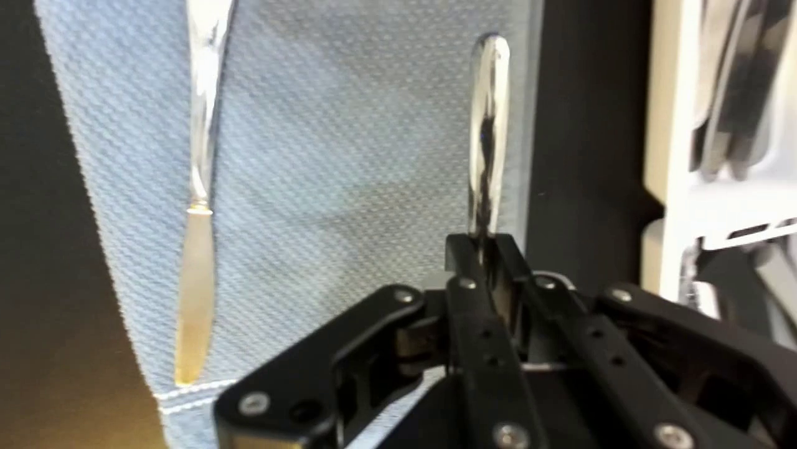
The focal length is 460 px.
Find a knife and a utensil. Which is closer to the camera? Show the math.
Knife: pixel (195, 322), depth ~ 24.1 cm
Utensil: pixel (490, 50), depth ~ 15.4 cm
Compare the depths: 15.4 < 24.1
Closer: utensil
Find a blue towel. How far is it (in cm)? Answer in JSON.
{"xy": [341, 181], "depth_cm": 22.7}
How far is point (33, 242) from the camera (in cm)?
22.7
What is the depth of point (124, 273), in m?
0.228
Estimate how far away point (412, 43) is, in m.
0.209
